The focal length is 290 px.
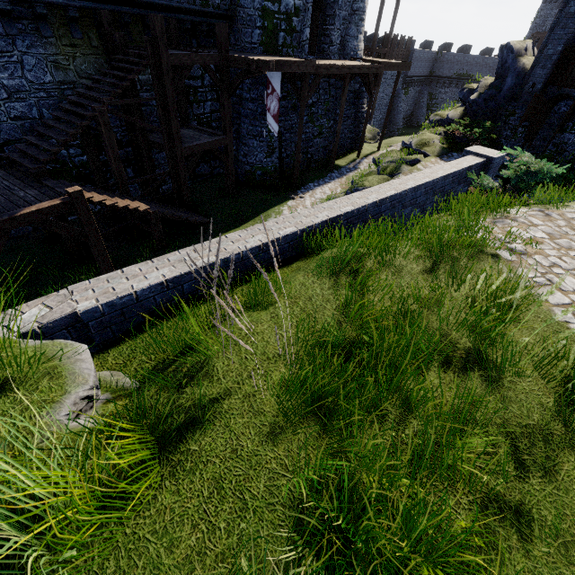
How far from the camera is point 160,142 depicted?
12281 millimetres

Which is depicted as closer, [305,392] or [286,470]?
[286,470]

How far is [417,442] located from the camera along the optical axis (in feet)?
7.38

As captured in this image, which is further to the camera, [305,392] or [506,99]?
[506,99]

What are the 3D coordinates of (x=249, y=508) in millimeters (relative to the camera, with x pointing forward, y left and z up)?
(1862, 247, -1429)

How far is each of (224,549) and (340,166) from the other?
22.0 metres

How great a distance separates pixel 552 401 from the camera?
2.61 metres

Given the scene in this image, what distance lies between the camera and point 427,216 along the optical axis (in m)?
5.07

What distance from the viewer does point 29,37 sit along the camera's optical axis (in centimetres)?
959

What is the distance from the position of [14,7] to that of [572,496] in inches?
646

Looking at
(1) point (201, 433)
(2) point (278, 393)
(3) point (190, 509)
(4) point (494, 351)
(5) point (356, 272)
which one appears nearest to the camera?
(3) point (190, 509)

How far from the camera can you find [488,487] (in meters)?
2.04

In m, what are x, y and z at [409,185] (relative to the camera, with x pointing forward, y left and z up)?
(6.71, -2.84, 2.38)

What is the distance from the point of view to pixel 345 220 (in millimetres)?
5551

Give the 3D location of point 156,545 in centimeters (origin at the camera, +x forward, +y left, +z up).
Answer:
(170, 77, -152)

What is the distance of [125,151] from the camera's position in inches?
536

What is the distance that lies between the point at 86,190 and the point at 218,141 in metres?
6.49

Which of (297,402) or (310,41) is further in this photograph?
(310,41)

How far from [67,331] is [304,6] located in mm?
19840

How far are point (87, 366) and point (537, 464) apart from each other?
3.75m

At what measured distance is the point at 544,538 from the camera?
1.71m

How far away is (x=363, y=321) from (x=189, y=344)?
1.78 m

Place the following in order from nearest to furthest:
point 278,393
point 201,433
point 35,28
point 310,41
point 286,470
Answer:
point 286,470, point 201,433, point 278,393, point 35,28, point 310,41
